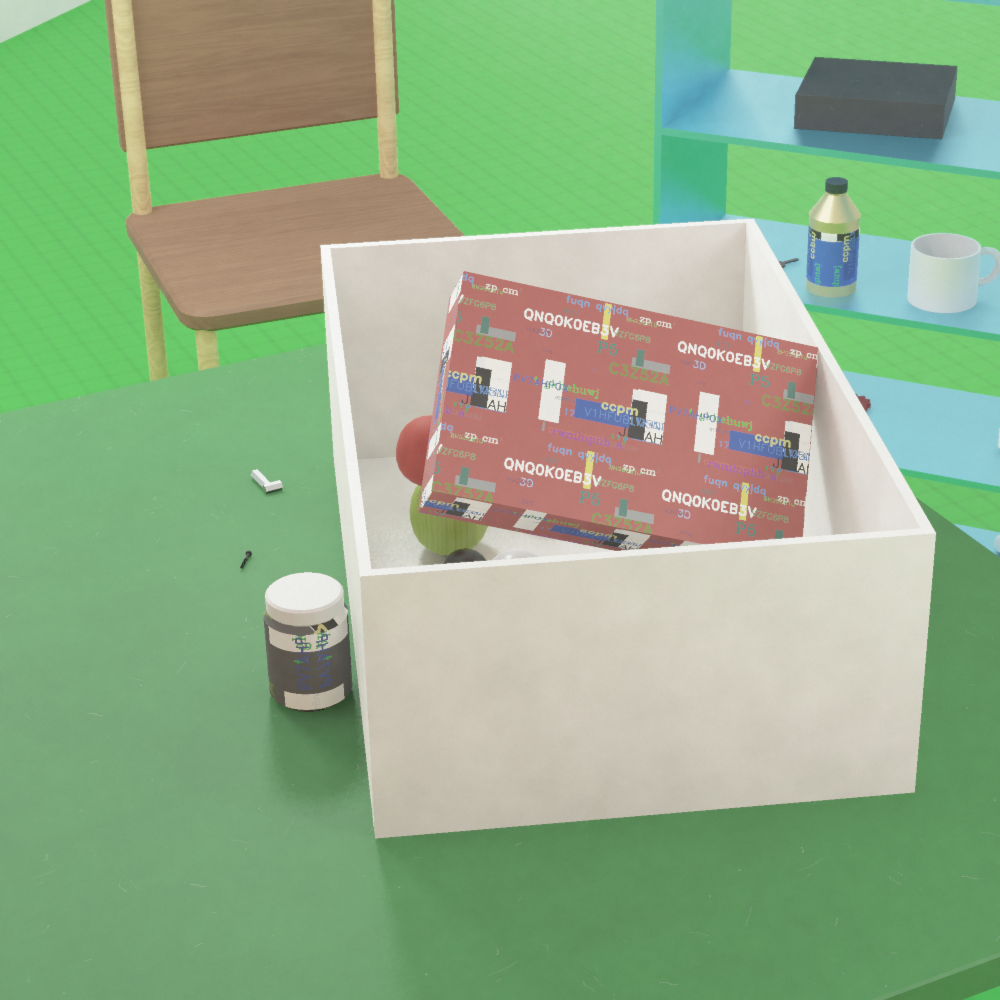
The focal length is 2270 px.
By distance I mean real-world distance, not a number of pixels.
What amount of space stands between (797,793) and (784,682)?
99 mm

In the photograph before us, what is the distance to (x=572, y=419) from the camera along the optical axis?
177.5 cm

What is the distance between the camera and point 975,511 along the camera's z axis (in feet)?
11.26

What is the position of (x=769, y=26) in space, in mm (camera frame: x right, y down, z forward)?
(668, -1174, 5627)

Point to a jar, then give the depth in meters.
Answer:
(307, 642), 1.752 meters

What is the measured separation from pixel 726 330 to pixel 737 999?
0.58 m

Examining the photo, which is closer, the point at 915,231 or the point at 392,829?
the point at 392,829

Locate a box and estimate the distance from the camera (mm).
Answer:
(615,422), 1783 mm

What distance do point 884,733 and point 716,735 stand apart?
0.12m

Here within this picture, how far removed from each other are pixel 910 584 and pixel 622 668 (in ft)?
0.69

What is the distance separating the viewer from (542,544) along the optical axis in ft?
6.60

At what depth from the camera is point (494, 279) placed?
1.80 meters

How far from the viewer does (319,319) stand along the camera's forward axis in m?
4.11

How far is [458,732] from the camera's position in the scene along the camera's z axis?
63.30 inches

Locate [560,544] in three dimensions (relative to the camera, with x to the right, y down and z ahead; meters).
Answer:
(0.054, 0.039, 2.010)

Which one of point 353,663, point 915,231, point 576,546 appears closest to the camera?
point 353,663

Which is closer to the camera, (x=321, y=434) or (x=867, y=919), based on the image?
(x=867, y=919)

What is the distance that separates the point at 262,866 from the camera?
161.7cm

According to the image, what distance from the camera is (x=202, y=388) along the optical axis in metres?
2.31
